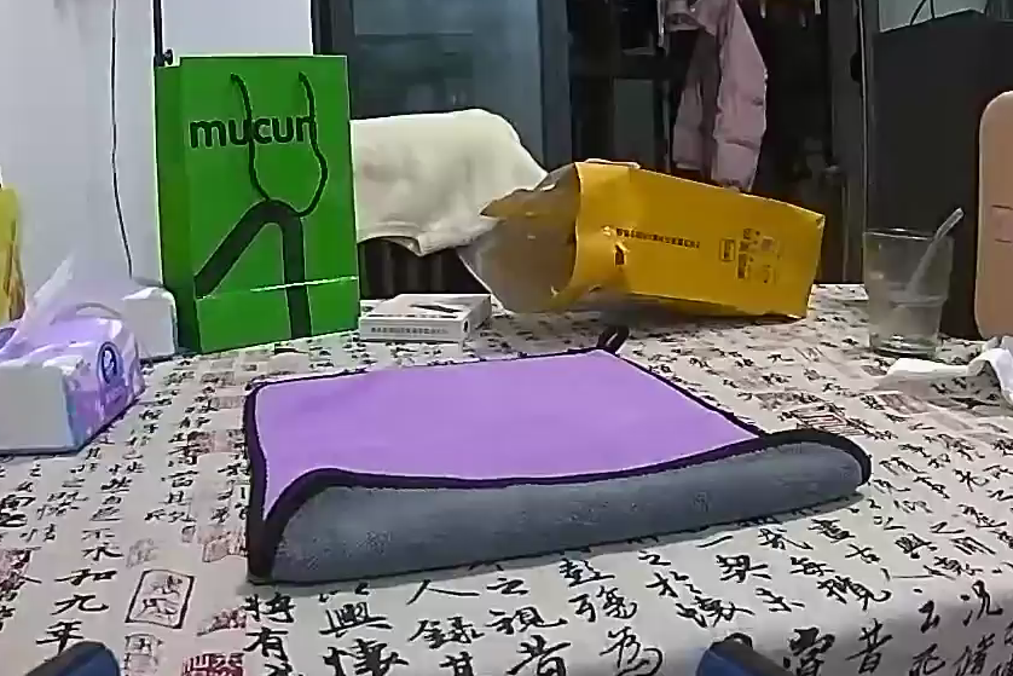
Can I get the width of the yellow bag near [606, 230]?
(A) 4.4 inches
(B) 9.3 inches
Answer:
A
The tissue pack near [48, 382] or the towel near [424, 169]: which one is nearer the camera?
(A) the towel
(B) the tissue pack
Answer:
B
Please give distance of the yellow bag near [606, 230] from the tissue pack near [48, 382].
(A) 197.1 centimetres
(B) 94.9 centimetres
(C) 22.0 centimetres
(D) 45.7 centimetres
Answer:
D
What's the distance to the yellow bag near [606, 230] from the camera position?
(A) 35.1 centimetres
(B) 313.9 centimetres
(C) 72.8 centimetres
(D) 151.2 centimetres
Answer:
C
